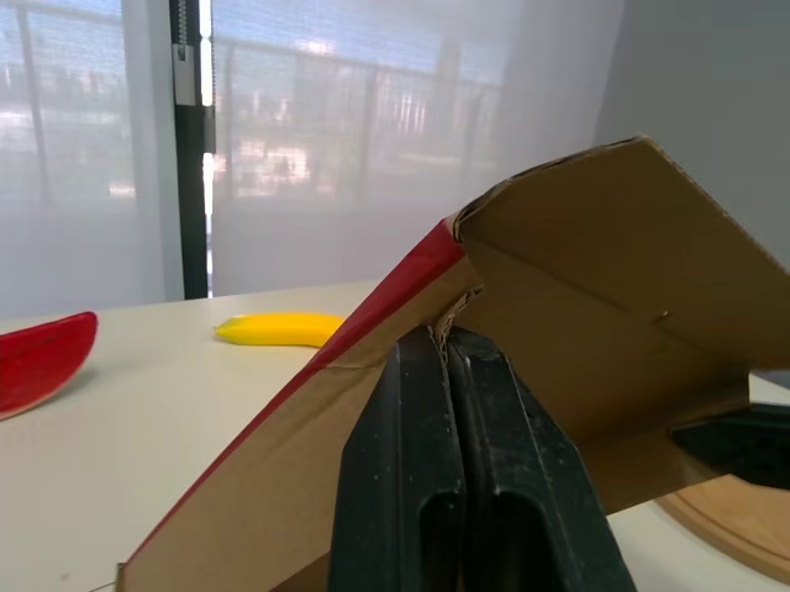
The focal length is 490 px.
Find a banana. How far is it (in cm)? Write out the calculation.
Position in the image: (311, 329)
Edge pixels: (278, 344), (279, 312)
Apparent size = √((279 - 278)² + (344 - 312)²) = 32 px
True size ≈ 3.6 cm
Depth = focal length · true size / apparent size = 490 · 3.6 / 32 = 55.1 cm
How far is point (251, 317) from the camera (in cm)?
53.8
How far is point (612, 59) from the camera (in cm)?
96.1
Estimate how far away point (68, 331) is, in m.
0.401
